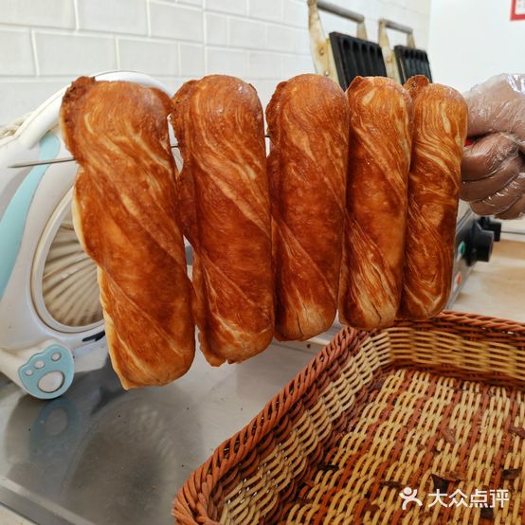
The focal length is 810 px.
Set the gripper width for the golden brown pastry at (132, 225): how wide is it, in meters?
0.051 meters.
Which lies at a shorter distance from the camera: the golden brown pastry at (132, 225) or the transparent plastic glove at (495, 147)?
The golden brown pastry.
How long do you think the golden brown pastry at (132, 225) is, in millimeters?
155 millimeters.
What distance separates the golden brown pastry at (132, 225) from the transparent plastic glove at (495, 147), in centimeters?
26.6 centimeters.
